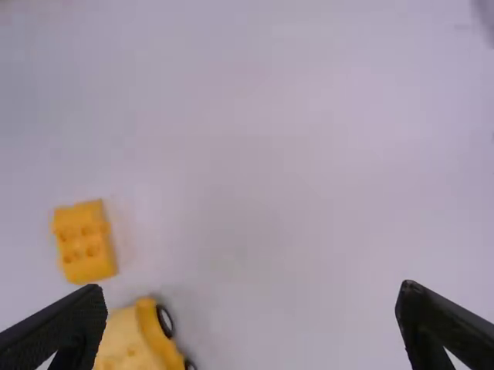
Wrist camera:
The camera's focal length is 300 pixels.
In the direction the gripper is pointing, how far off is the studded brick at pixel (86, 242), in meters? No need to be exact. Along the gripper's pointing direction, the studded brick at pixel (86, 242) lies ahead of the fingertips by 0.11 meters.
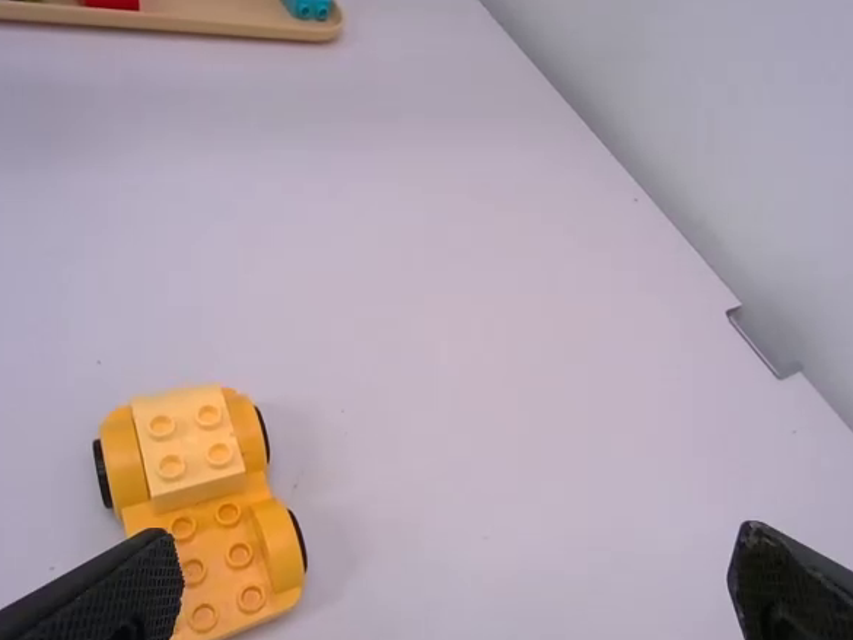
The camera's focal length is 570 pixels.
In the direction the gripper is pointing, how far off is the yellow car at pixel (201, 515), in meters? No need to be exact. Along the gripper's pointing direction, the yellow car at pixel (201, 515) lies ahead of the fingertips by 0.09 meters.
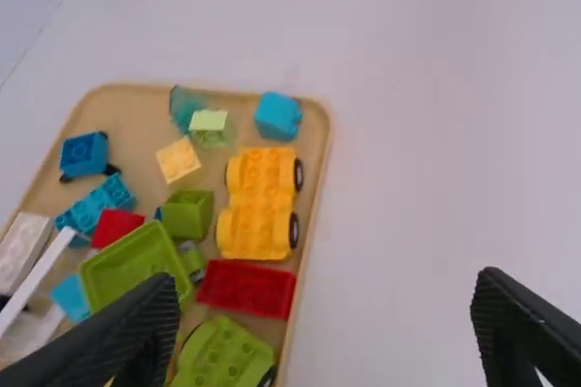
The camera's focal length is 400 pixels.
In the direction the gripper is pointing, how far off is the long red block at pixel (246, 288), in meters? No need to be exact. Along the gripper's pointing direction, the long red block at pixel (246, 288) lies ahead of the fingertips by 0.14 meters.
